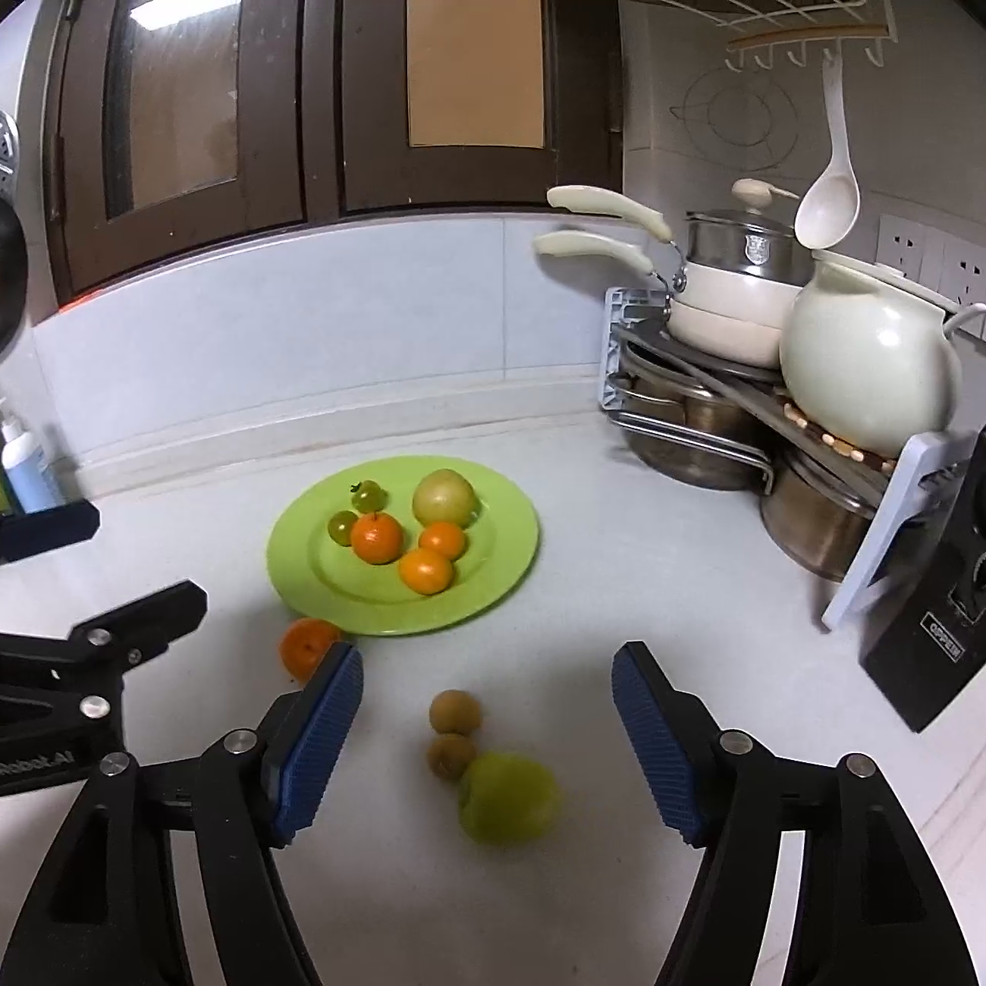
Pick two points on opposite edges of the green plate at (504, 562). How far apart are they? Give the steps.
Actual span ~ 21.8 cm
Edges: (267, 572), (538, 520)
Span in the image = sqrt((538 - 267)**2 + (572 - 520)**2) = 276 px
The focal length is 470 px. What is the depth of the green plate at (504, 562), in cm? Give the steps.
Depth = focal length * actual span / span in the image = 470 * 21.8 / 276 = 37.1 cm
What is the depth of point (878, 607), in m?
0.299
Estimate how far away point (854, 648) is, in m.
0.270
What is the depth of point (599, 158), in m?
0.452
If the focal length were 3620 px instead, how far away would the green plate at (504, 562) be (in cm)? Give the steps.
Depth = focal length * actual span / span in the image = 3620 * 21.8 / 276 = 285.9 cm
